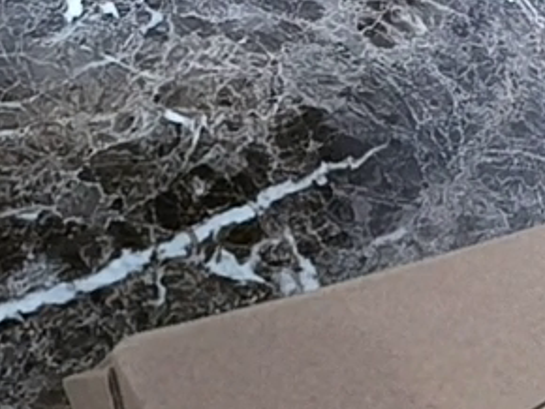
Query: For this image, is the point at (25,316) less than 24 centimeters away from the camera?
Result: yes
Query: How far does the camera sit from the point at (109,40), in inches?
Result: 8.7 inches
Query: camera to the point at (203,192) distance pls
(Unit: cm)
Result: 21.8 centimeters
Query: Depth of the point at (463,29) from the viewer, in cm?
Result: 30.8 centimeters
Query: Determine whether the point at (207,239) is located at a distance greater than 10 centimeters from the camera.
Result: yes
